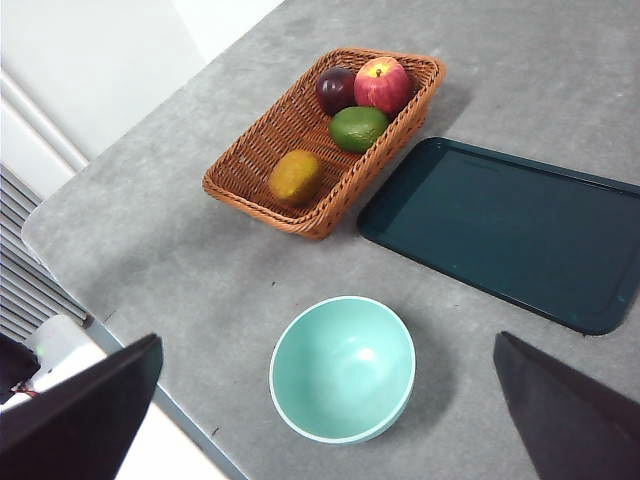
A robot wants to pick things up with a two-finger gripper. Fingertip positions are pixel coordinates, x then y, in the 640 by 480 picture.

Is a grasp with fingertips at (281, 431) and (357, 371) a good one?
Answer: Yes

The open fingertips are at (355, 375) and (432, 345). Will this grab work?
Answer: Yes

